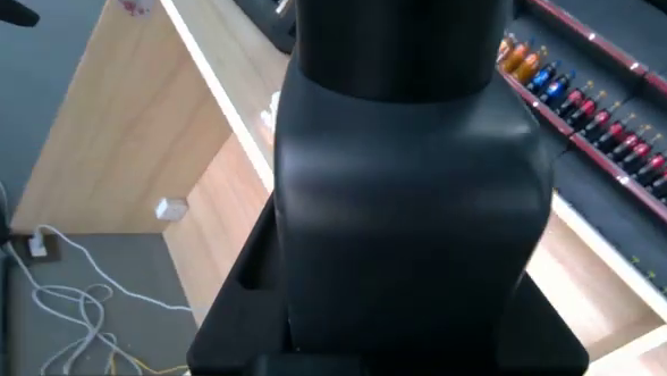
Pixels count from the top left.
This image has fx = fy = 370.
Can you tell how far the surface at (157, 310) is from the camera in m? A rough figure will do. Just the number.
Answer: 1.2
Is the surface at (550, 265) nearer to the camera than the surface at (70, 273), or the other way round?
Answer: surface at (550, 265)
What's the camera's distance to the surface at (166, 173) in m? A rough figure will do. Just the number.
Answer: 1.2
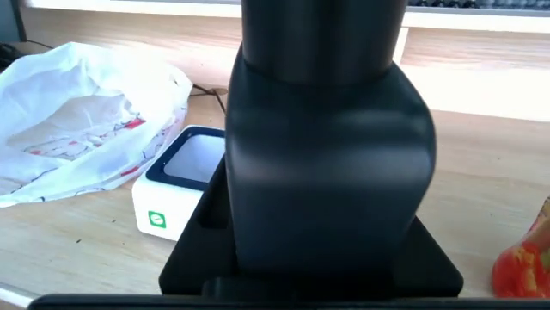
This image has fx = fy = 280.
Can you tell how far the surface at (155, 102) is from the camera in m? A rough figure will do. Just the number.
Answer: 0.5
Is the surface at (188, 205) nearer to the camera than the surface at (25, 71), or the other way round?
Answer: surface at (188, 205)
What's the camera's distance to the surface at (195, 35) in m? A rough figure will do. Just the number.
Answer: 0.6
